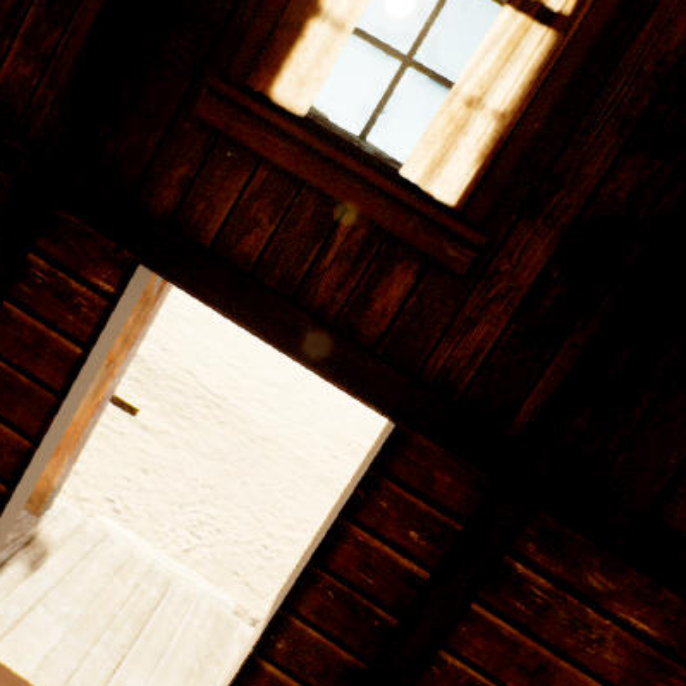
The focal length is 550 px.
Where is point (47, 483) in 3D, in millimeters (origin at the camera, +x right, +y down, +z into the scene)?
(-2508, 1161, 4827)

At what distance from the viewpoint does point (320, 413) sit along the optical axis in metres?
11.9

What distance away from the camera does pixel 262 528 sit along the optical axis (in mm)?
7336

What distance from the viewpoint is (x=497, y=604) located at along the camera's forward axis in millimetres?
2457

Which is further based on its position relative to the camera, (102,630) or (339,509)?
(102,630)

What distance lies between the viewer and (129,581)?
16.1 ft

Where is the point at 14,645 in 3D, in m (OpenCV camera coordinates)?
(-2.19, 1.98, 3.94)

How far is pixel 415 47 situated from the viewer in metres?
2.09

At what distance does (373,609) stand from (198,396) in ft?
24.2

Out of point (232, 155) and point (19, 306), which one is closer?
point (232, 155)

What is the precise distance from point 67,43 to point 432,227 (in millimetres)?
1718

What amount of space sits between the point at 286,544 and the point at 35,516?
10.8 ft

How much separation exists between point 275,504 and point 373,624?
5.64 metres

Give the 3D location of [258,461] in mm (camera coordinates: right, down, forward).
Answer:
(-1290, 1752, 8716)

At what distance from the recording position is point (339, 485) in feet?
31.3

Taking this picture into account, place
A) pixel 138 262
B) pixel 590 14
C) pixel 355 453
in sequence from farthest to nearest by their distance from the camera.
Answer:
pixel 355 453 > pixel 138 262 > pixel 590 14

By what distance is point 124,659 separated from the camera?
431 cm

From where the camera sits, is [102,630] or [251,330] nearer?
[251,330]

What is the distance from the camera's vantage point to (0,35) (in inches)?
85.8

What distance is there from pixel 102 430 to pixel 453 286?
20.4 ft

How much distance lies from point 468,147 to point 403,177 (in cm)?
28

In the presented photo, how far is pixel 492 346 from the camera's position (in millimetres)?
2241

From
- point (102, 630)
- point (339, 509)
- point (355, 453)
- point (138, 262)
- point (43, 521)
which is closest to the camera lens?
point (138, 262)
